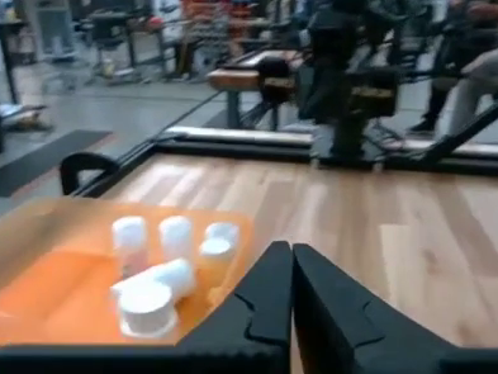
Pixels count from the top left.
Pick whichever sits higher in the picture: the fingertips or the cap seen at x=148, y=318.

the fingertips

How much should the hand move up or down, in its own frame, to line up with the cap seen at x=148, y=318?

down 5.0 inches

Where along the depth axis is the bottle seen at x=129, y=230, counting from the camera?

16.2 inches

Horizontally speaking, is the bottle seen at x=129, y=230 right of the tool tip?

no

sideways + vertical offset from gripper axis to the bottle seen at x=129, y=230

left 5.5 inches, down 4.7 inches

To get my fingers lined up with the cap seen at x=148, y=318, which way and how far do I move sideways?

left 3.4 inches

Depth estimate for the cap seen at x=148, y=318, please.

11.4 inches

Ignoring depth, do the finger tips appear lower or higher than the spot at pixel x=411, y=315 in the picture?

higher

